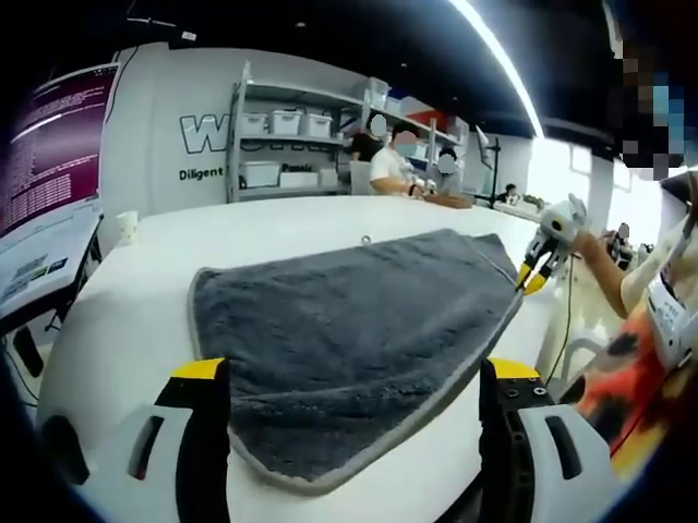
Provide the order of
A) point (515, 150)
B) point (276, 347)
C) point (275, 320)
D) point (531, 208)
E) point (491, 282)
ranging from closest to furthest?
point (276, 347)
point (275, 320)
point (491, 282)
point (531, 208)
point (515, 150)

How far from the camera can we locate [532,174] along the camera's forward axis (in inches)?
160.32

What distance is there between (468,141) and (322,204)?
5.69 m

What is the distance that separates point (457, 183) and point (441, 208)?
1.14 meters

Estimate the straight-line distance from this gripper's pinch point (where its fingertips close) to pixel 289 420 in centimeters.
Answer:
7.0

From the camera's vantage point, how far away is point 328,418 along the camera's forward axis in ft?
0.43

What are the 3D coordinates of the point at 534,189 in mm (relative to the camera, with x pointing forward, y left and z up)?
(4110, -4366, 1757)

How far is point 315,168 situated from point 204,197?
1.53 m

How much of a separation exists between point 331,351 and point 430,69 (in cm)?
400.4

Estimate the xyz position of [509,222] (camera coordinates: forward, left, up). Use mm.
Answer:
(1144, -933, 234)

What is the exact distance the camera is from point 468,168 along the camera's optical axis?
5021 mm

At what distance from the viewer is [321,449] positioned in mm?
110

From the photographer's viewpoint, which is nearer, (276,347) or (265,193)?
(276,347)

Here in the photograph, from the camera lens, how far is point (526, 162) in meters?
4.12

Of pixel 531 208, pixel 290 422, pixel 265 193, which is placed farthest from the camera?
pixel 531 208

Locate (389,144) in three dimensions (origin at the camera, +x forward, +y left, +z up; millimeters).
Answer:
(1725, -298, 971)

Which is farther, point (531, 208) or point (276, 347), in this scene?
point (531, 208)

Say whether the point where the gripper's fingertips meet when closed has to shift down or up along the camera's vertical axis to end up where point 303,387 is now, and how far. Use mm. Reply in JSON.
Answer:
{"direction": "down", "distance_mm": 46}

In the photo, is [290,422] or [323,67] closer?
[290,422]

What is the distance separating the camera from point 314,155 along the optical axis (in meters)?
2.88

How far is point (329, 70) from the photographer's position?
7.972 ft

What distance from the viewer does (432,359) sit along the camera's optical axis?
194 mm

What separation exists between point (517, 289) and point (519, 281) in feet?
0.05

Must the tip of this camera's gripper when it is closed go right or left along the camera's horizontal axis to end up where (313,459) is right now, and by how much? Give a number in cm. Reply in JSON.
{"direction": "left", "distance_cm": 2.2}

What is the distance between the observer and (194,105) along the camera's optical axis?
1.65 metres

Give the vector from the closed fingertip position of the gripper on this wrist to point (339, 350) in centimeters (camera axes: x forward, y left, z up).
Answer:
(7.6, 1.0, -3.0)

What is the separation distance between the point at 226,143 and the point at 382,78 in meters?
2.71
